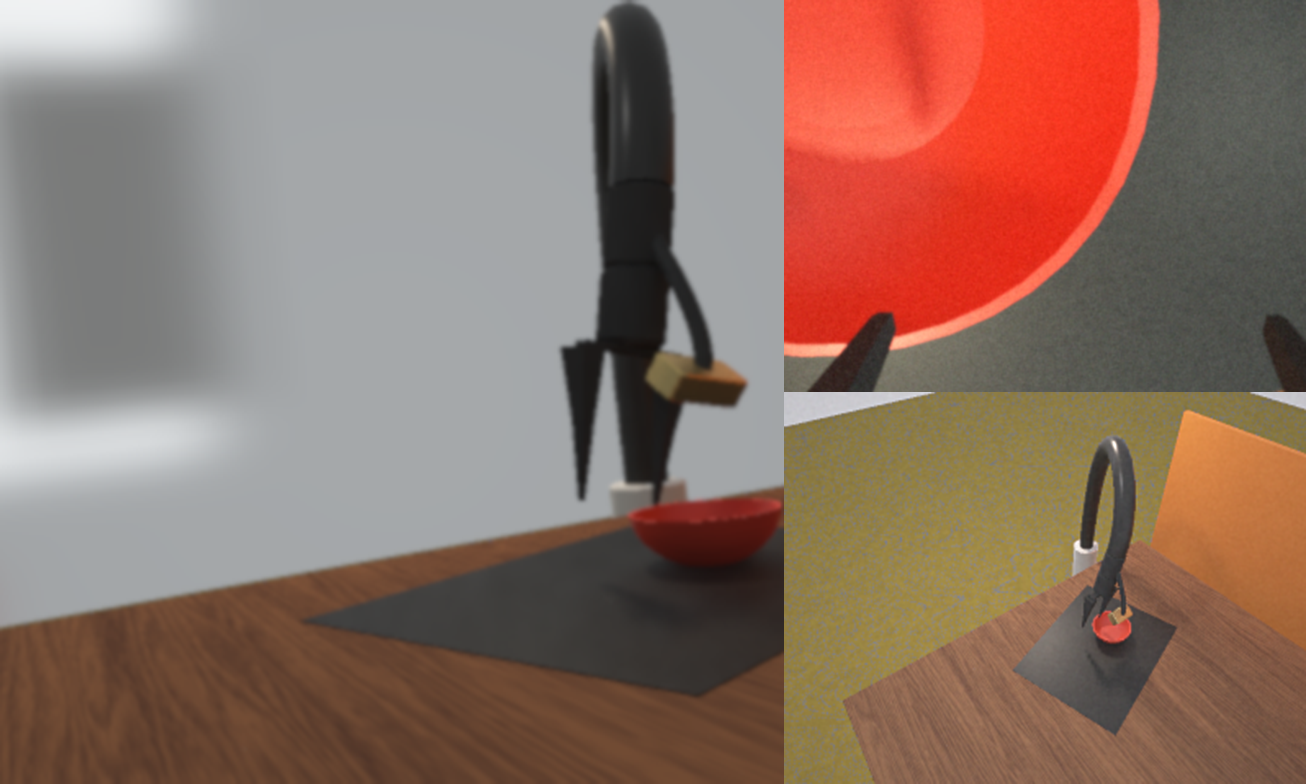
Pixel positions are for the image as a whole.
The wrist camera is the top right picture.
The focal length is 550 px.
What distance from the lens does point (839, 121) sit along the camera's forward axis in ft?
0.413

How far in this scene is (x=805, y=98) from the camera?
0.123 meters

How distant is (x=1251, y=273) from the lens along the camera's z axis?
0.170 m

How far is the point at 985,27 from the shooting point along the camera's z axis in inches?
4.74

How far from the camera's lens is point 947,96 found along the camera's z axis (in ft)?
0.415

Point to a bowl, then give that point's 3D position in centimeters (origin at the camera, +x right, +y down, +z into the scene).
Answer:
(859, 104), at (-4.0, -2.0, 12.5)

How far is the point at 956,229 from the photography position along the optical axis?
126mm

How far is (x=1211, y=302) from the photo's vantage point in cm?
17.4

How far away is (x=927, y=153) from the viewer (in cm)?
13.1
